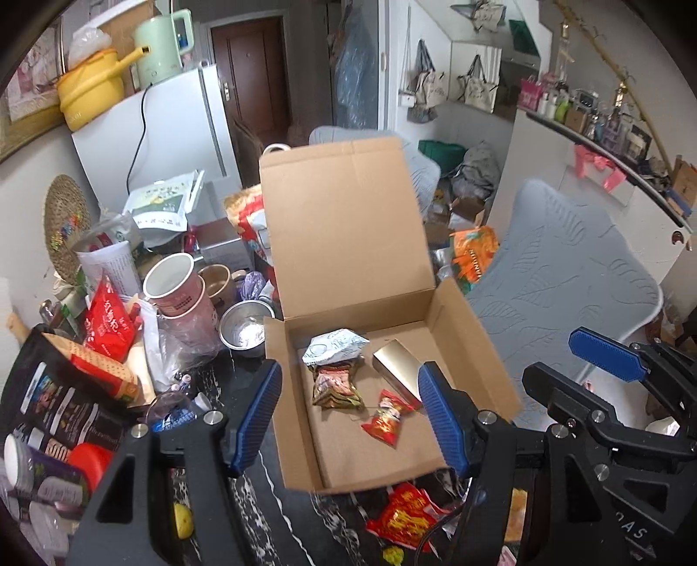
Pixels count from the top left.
How wide is the white snack packet where the fingers would close on it?
a. 40 millimetres
b. 12 millimetres
c. 72 millimetres
d. 22 millimetres
=> a
Looking at this picture, how long is the white snack packet?
a. 85 millimetres
b. 40 millimetres
c. 179 millimetres
d. 376 millimetres
=> a
In the actual world, the cardboard box at pixel (352, 264) is how far from the white snack packet at pixel (342, 345)?
a. 112 millimetres
b. 66 millimetres
=> a
